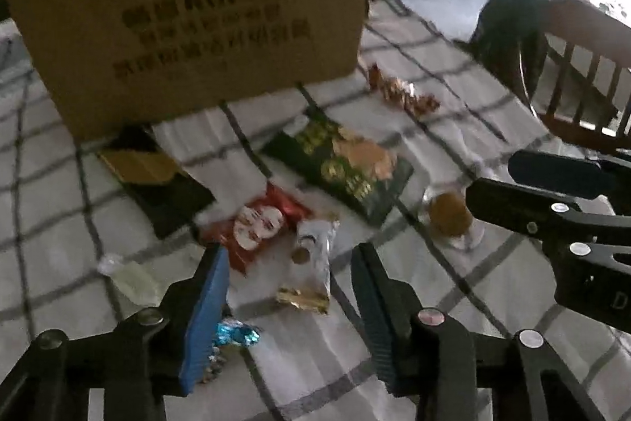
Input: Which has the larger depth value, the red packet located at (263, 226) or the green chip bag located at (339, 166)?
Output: Looking at the red packet located at (263, 226) and the green chip bag located at (339, 166), the one further back is the green chip bag.
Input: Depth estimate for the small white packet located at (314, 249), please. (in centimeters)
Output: The small white packet located at (314, 249) appears at a camera distance of 17.3 centimeters.
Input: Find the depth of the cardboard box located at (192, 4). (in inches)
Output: The estimated depth of the cardboard box located at (192, 4) from the camera is 7.2 inches.
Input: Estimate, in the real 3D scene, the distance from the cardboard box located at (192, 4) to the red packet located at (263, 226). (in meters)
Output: The segment joining the cardboard box located at (192, 4) and the red packet located at (263, 226) has a length of 0.132 meters.
